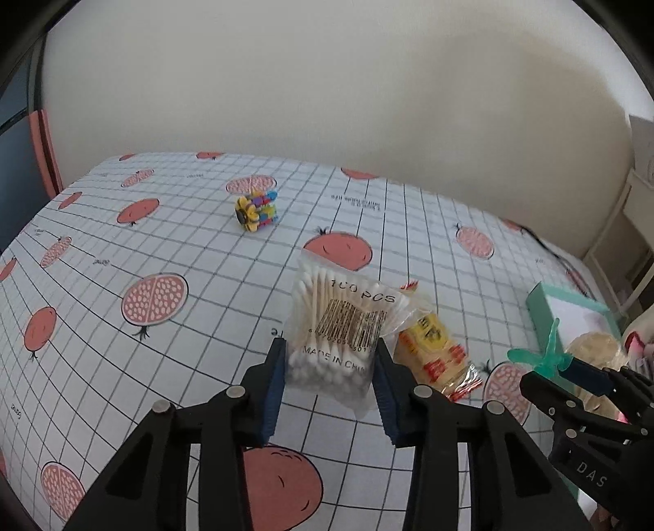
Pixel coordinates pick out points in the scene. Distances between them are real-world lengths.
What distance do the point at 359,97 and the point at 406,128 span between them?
10.4cm

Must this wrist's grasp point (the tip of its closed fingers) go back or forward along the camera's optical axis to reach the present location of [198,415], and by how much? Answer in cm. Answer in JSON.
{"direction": "back", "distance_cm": 6.5}

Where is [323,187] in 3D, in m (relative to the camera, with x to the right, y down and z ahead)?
(-0.003, -0.134, 0.341)

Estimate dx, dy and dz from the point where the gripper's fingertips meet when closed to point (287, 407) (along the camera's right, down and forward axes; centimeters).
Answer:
(-2.4, 4.7, 1.6)

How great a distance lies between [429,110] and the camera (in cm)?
34.5

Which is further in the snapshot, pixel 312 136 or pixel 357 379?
pixel 312 136

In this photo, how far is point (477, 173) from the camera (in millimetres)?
399

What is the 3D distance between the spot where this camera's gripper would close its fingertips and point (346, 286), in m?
0.034

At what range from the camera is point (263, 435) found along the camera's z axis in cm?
6.2

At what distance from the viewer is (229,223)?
0.268 metres

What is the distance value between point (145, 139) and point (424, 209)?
28.65 inches

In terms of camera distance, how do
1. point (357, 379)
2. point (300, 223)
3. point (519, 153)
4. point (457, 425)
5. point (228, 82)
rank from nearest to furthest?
point (457, 425)
point (357, 379)
point (300, 223)
point (519, 153)
point (228, 82)

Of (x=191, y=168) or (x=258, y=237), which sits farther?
(x=191, y=168)

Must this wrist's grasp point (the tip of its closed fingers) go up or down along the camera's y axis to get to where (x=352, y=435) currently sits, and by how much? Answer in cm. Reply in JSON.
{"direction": "down", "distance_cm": 6.3}

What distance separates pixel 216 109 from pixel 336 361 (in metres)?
0.572

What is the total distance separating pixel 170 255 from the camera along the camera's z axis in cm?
22.4

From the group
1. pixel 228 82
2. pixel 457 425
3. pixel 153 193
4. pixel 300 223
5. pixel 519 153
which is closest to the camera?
pixel 457 425

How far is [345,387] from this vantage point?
10.4 centimetres

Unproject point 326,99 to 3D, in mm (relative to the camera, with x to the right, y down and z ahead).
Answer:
(1, -337, 376)

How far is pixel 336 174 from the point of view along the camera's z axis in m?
0.378

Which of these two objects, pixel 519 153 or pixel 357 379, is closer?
pixel 357 379

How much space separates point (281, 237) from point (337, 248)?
0.059 metres

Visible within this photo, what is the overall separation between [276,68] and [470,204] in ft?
1.566

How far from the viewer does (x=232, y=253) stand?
0.235m

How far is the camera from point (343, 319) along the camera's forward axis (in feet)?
0.404

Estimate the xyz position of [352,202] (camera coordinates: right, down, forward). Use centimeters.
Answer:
(3.5, -10.4, 32.2)

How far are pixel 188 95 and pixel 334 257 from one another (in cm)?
54.1
